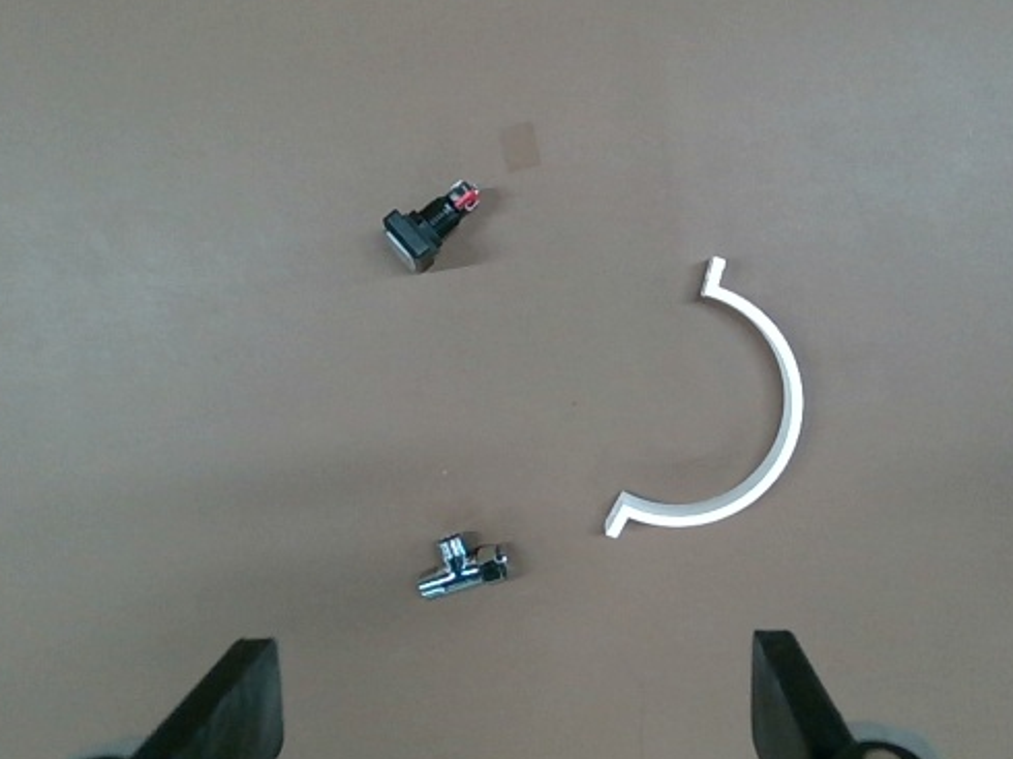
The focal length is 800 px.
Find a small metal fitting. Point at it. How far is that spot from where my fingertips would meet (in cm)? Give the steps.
Where the fingertips would meet: pixel (520, 653), depth ≈ 16.4 cm
Small metal fitting: pixel (466, 567), depth ≈ 53.5 cm
Ahead = object depth − fingertip depth = 53.5 − 16.4 = 37.1 cm
Right of the fingertips ≈ -6.0 cm
Down from the fingertips ≈ 8.3 cm
Distance = √(ahead² + right² + down²) = √(37.1² + (-6.0)² + 8.3²) = 38.5 cm
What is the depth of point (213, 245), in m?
0.54
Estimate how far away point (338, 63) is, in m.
0.53
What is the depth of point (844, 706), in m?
0.54
